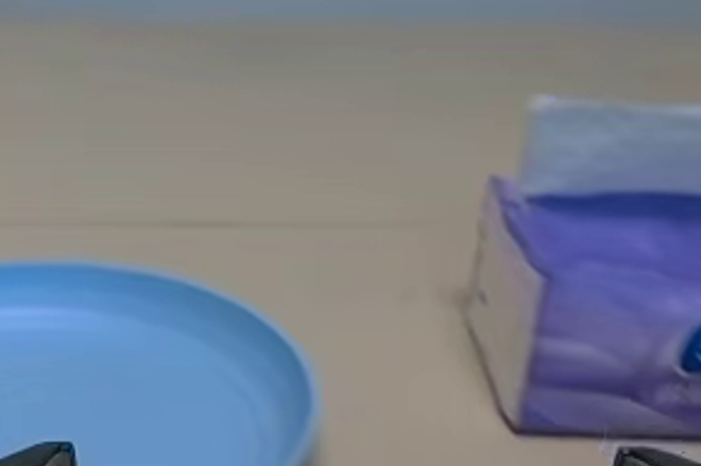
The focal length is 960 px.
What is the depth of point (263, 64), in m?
0.83
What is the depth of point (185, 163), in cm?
56.8
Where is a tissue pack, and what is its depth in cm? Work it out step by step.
Pixel: (673, 285)
Opposite edges: (687, 435), (697, 108)
Span in pixels = √((697 - 687)² + (435 - 108)²) = 327 px
Real span ≈ 10.2 cm
Depth = focal length × real span / span in pixels = 960 × 10.2 / 327 = 29.9 cm
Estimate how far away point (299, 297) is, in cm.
40.4
